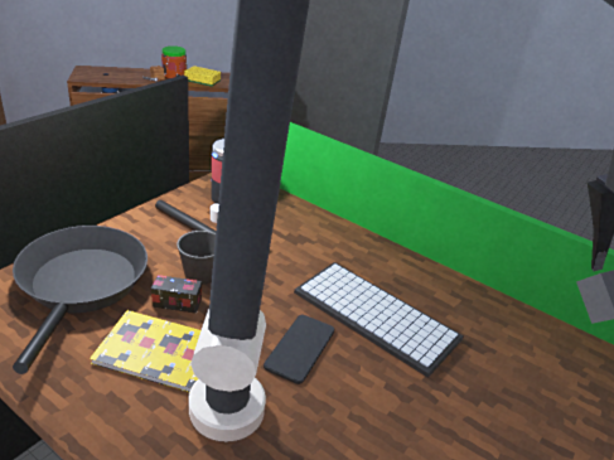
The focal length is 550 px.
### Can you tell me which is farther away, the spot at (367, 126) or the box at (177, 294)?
the spot at (367, 126)

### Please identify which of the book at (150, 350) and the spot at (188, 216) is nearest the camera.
the book at (150, 350)

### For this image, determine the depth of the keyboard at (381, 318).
1033 millimeters

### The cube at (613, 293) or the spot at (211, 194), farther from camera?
the spot at (211, 194)

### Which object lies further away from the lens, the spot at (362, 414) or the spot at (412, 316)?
the spot at (412, 316)

